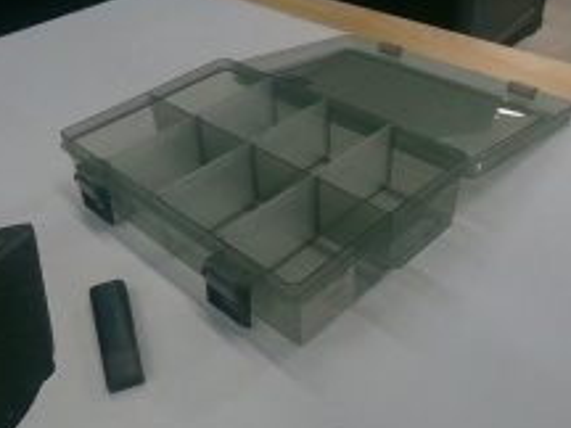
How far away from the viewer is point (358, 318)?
0.27 meters

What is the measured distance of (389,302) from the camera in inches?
10.81

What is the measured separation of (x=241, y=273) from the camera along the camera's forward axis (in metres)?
0.25

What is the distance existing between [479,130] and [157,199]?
218 millimetres

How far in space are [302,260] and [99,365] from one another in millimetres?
113

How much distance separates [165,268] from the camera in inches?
11.94

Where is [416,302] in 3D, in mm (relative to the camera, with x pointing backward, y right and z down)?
(-273, 63, 43)

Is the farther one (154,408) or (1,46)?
(1,46)

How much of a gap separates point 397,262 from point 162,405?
0.13 metres

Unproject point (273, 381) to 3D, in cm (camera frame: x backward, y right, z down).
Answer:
(-24.3, -0.5, 7.2)

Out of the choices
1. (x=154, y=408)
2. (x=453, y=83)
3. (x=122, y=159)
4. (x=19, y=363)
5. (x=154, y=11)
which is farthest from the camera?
(x=154, y=11)

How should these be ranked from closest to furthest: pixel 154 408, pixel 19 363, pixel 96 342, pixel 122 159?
pixel 19 363
pixel 154 408
pixel 96 342
pixel 122 159

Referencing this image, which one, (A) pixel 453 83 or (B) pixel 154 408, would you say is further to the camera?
(A) pixel 453 83

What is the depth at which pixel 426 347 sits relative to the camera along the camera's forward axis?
0.25 metres

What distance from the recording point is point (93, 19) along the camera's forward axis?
0.61 meters

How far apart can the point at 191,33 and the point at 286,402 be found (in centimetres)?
42.6

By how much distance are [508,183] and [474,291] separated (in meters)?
0.10

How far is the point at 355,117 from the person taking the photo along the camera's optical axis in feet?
1.11

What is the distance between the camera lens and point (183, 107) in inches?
15.02

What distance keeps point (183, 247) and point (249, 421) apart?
3.77 inches

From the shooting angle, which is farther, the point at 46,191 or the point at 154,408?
the point at 46,191

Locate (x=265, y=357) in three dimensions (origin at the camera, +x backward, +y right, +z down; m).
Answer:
(-0.254, -0.009, 0.065)

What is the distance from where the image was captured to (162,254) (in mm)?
312
